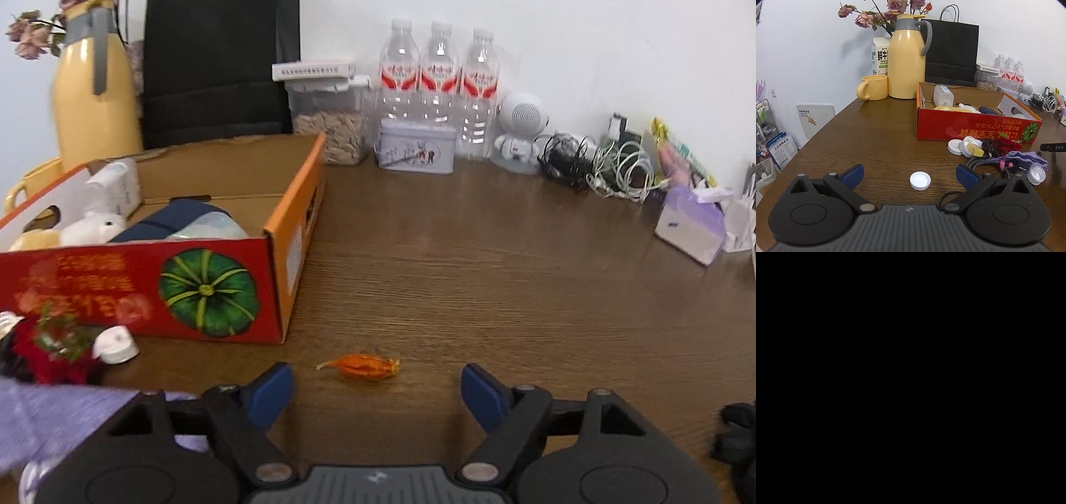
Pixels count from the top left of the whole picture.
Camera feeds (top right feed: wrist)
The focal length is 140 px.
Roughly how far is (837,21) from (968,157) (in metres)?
0.92

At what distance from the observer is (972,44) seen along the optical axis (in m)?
0.49

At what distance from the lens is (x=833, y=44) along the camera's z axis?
26.03 inches

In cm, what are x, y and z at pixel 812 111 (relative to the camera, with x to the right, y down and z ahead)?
(-73.5, -13.6, 91.0)

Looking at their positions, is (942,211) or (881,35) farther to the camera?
(881,35)

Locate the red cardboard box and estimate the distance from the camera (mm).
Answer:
(969, 128), 272 mm

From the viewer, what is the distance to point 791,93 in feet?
2.84

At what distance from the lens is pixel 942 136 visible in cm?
28.8

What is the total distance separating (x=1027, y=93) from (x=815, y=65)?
1.30 m

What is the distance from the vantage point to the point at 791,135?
1109mm

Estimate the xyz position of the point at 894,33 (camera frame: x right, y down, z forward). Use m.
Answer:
(-0.053, -0.332, 0.418)

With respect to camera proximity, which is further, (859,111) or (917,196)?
(859,111)

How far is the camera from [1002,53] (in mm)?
565

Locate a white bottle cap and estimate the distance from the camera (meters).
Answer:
(920, 180), 0.196 meters

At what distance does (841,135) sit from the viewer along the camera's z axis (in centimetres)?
30.6

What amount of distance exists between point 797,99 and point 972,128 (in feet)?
4.03

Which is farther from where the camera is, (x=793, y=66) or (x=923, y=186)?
(x=793, y=66)

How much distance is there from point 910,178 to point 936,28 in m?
0.59

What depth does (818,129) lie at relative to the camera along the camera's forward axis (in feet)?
3.24
